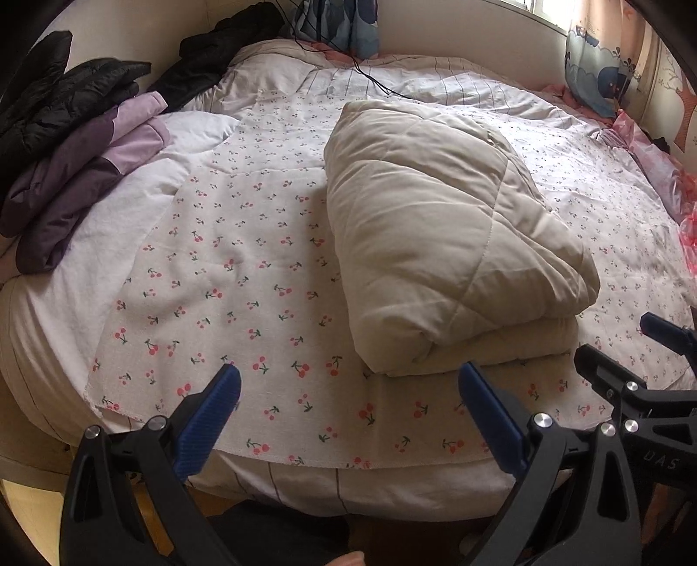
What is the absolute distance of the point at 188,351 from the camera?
0.21 meters

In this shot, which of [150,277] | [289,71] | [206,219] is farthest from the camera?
[289,71]

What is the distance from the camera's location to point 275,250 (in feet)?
0.96

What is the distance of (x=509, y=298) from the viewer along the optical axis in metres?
0.14

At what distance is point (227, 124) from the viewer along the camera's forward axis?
44.7cm

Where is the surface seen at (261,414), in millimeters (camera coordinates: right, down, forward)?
(-69, 96, 189)

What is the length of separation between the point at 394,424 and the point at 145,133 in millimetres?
486

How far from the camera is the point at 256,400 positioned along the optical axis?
19.5 cm

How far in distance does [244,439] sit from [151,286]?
18.2 centimetres

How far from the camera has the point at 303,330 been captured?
9.15 inches

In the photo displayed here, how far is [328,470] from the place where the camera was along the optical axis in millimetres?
168

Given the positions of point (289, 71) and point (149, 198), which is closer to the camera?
point (149, 198)

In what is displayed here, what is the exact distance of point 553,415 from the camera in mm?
173

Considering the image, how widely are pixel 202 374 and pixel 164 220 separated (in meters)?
0.22

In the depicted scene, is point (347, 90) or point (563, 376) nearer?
point (563, 376)

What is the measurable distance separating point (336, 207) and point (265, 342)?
13.2cm

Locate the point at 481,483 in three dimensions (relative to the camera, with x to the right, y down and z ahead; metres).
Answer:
(0.105, 0.151, 0.153)

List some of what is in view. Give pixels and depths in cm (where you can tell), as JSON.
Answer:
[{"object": "curtain", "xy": [600, 73]}, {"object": "cream quilted coat", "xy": [440, 235], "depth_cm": 14.9}, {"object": "black cable", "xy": [356, 65]}]
